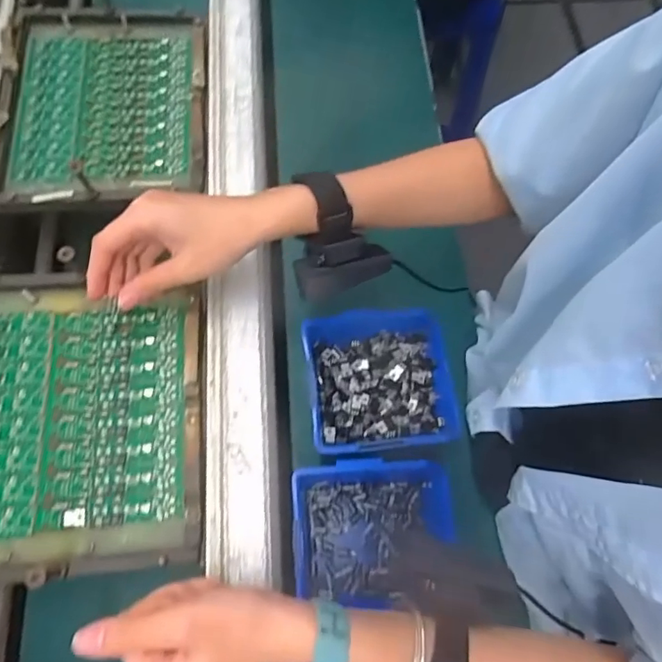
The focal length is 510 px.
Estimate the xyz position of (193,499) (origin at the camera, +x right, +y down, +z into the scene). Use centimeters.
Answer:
(-9.2, 11.3, 34.4)

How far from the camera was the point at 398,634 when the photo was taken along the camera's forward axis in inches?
11.58

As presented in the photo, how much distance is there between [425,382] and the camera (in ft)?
1.582

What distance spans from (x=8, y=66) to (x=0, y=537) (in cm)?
39.4

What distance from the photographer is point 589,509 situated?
289 mm

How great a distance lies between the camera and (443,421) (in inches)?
18.34

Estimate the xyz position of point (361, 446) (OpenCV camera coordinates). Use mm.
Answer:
(26, 97, 428)

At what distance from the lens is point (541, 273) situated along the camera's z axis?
1.110ft

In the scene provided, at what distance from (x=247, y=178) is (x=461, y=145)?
0.591 ft

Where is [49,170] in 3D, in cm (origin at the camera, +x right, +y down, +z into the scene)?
(-24.3, -13.9, 44.2)

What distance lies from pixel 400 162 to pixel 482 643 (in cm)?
32.6

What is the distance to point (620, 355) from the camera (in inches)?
10.56

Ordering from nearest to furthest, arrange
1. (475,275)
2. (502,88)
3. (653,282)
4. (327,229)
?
(653,282) → (327,229) → (475,275) → (502,88)

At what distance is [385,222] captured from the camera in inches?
15.50

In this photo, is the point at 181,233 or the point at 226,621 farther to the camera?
the point at 181,233

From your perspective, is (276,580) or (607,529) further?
(276,580)

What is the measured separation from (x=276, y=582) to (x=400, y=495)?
15.2 cm

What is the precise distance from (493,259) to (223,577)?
0.548m

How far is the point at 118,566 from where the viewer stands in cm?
33.8

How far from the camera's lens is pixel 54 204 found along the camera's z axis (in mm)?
427

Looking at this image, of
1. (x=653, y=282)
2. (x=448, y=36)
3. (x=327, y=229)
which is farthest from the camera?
(x=448, y=36)

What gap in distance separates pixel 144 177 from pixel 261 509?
29.6 cm

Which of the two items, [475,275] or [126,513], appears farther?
[475,275]
